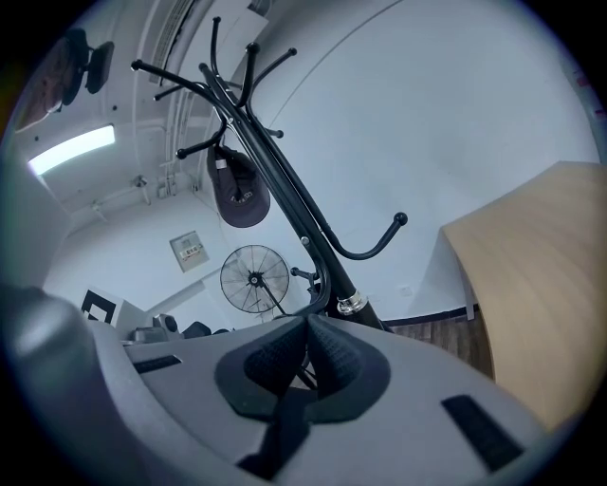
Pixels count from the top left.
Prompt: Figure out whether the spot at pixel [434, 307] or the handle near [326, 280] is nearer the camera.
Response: The handle near [326, 280]

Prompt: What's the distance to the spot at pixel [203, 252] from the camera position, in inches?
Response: 78.4 in

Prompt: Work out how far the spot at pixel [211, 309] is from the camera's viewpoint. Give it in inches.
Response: 72.0 in

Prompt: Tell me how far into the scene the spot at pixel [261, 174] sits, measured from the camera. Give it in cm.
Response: 20.8 cm

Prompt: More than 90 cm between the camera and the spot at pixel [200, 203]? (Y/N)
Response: Y

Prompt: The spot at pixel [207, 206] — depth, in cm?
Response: 221.6 cm

